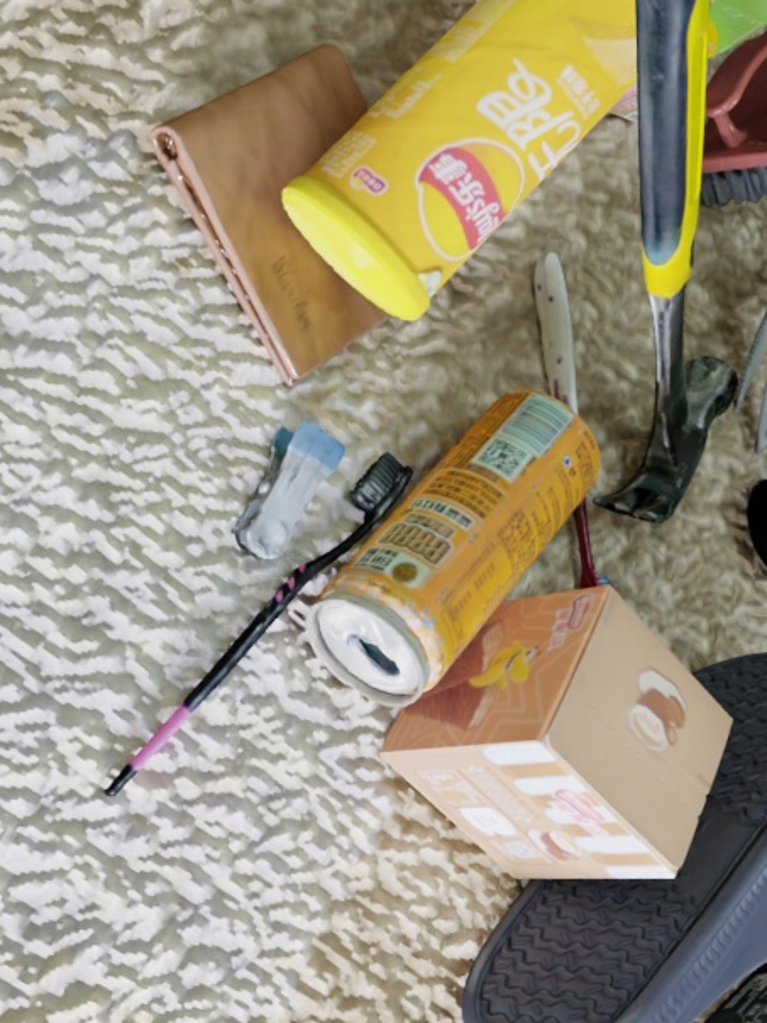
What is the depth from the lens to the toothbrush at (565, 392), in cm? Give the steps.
Edge pixels: (544, 254), (590, 585)
Real size across the view ≈ 15.8 cm
Apparent size = √((590 − 544)² + (585 − 254)²) = 334 px
Focal length ≈ 1550 px
Depth = focal length × real size ÷ apparent size = 1550 × 15.8 ÷ 334 = 73.3 cm
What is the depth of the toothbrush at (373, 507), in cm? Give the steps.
Edge pixels: (396, 456), (113, 795)
Real size across the view ≈ 16.8 cm
Apparent size = √((396 − 113)² + (795 − 456)²) = 442 px
Depth = focal length × real size ÷ apparent size = 1550 × 16.8 ÷ 442 = 58.9 cm
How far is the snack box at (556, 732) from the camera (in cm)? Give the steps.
Edge pixels: (458, 656), (680, 869)
Real size across the view ≈ 12.6 cm
Apparent size = √((680 − 458)² + (869 − 656)²) = 308 px
Depth = focal length × real size ÷ apparent size = 1550 × 12.6 ÷ 308 = 63.4 cm
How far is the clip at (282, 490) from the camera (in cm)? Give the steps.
Edge pixels: (321, 427), (243, 550)
Real size across the view ≈ 5.7 cm
Apparent size = √((321 − 243)² + (550 − 427)²) = 146 px
Depth = focal length × real size ÷ apparent size = 1550 × 5.7 ÷ 146 = 60.5 cm
